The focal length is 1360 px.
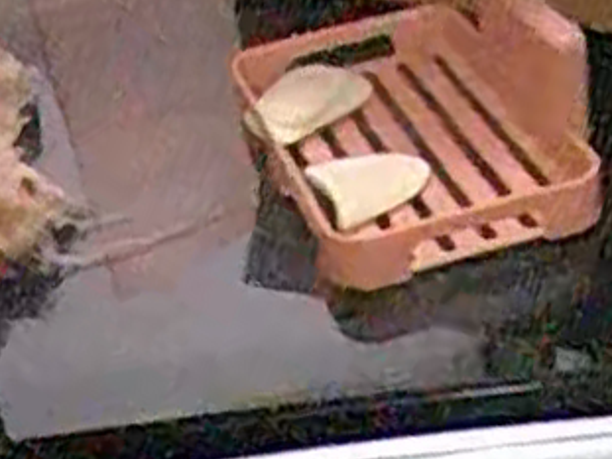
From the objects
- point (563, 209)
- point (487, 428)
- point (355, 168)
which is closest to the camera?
point (487, 428)

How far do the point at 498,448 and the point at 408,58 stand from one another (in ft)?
0.591

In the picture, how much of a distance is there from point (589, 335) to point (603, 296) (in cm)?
1.2

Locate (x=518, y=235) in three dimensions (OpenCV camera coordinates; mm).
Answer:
(60, 2, 387)

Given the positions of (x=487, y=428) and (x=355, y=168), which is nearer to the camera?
(x=487, y=428)

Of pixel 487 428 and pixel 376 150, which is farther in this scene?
pixel 376 150

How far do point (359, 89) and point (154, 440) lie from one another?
159 millimetres

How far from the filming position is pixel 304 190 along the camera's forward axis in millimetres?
417

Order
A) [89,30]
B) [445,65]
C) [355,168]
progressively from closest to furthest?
[355,168] → [445,65] → [89,30]

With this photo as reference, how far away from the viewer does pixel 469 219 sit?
386 mm

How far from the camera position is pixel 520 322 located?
384 mm

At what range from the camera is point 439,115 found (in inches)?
17.70

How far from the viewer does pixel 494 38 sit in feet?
1.436

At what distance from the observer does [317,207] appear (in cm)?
41.2

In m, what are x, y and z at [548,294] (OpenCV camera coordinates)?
(0.067, 0.018, 0.377)

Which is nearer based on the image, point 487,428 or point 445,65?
point 487,428

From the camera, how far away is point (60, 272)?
1.360ft

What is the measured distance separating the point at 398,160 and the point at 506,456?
111mm

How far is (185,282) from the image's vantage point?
42.7 centimetres

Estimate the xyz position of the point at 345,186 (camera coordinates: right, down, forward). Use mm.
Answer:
(12, -13, 423)

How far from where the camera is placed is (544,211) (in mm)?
380
